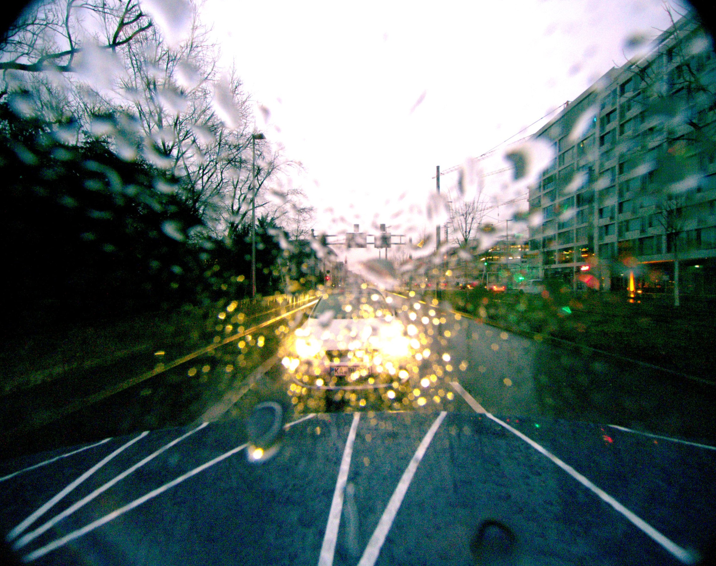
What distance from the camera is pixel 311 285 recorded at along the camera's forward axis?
1309 inches

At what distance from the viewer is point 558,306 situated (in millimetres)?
14000

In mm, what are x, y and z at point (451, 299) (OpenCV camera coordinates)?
(7777, 1336, 21004)

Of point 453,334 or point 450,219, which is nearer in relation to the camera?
point 453,334

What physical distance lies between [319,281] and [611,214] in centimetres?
4492

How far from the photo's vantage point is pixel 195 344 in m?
6.89

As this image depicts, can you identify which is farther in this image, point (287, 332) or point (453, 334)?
point (287, 332)

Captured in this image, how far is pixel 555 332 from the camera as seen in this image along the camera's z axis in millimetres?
7027

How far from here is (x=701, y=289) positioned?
29590mm

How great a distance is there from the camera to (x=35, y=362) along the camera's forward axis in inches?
142

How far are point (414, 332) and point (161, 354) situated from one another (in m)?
6.81

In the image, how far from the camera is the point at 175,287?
8.12 metres

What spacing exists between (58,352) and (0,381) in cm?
65

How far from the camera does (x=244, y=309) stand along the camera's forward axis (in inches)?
399

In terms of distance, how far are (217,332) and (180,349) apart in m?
1.88

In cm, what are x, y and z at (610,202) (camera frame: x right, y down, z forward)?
(3794, -1198, 3807)

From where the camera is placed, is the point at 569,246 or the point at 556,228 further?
the point at 556,228

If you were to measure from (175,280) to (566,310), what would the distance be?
16346 millimetres

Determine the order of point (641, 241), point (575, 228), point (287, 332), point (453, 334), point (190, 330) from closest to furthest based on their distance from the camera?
point (190, 330)
point (453, 334)
point (287, 332)
point (641, 241)
point (575, 228)

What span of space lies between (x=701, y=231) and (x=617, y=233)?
29.3ft

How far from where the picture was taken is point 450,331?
8221 millimetres

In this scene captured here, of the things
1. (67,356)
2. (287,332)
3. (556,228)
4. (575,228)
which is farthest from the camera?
(556,228)

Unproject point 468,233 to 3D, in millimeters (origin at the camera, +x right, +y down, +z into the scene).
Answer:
(5983, -2649, 13728)
